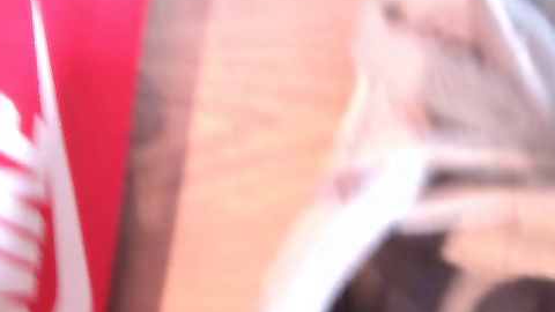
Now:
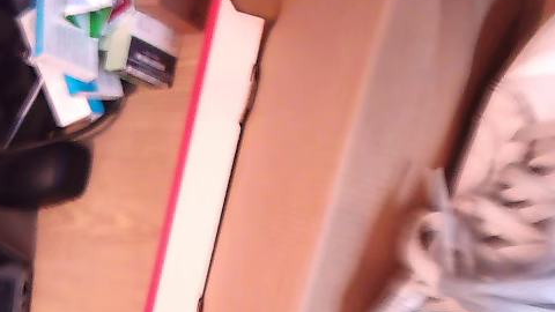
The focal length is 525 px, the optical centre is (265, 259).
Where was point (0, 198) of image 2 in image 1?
out of view
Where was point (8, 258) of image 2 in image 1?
out of view
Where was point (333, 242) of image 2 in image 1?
out of view
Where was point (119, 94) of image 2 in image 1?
out of view
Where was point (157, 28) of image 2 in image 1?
out of view
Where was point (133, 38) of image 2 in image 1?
out of view
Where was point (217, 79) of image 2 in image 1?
out of view
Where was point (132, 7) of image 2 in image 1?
out of view
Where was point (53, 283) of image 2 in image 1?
out of view
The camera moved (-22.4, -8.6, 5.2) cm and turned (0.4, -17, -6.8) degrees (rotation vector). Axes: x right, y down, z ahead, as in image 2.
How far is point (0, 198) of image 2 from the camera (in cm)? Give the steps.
Same point in image 1: out of view, so can't triangulate
Estimated depth ≈ 61.6 cm
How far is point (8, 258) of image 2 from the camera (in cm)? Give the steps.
Same point in image 1: out of view, so can't triangulate
Estimated depth ≈ 59.6 cm
